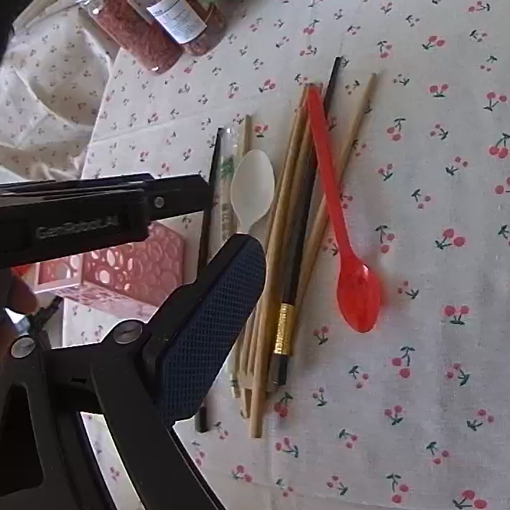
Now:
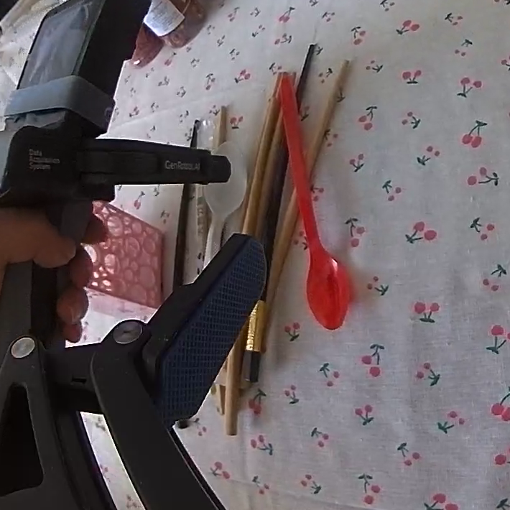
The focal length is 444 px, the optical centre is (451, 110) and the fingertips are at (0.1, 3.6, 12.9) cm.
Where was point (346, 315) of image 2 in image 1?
[377, 318]
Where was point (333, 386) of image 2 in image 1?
[362, 388]
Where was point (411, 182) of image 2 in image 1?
[440, 190]
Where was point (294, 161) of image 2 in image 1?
[323, 170]
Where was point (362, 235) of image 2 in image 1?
[392, 242]
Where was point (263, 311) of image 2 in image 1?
[292, 315]
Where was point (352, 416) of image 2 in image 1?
[381, 416]
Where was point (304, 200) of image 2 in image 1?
[334, 208]
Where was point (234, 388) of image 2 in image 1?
[261, 391]
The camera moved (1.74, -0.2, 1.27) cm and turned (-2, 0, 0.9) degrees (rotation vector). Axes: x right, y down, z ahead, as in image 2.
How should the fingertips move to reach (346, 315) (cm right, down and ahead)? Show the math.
Match in image 1: (377, 318)
Lens distortion: too large to triangulate
Depth ~ 22.3 cm
Right of the camera ~ -5.9 cm
Down from the camera ~ 11.4 cm
Offset = (right, down, depth) - fingertips = (-5.9, 11.4, 22.3) - (0.1, 3.6, 12.9) = (-6.0, 7.8, 9.4) cm
Between the fingers? no
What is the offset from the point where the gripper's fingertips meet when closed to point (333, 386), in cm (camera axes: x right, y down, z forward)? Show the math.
Match in image 1: (362, 388)
Lens distortion: too large to triangulate
Depth ~ 20.4 cm
Right of the camera ~ -6.5 cm
Down from the camera ~ 15.3 cm
Offset = (right, down, depth) - fingertips = (-6.5, 15.3, 20.4) - (0.1, 3.6, 12.9) = (-6.6, 11.7, 7.5) cm
Between the fingers? no
